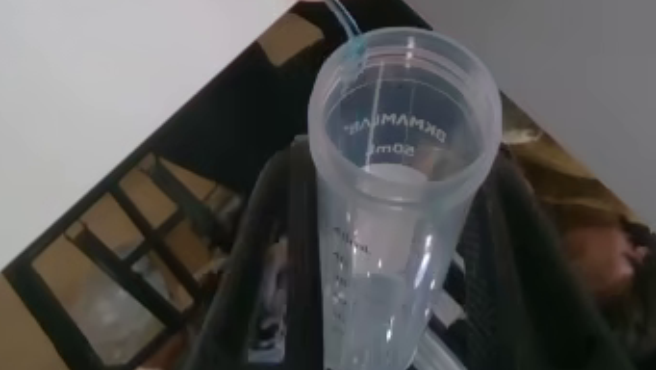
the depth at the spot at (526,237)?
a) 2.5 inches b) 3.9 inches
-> b
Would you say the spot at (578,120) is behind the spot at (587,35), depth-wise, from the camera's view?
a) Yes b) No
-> a
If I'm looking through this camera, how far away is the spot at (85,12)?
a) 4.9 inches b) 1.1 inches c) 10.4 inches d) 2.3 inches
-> c
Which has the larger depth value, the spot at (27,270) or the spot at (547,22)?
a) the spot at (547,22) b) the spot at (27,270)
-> b
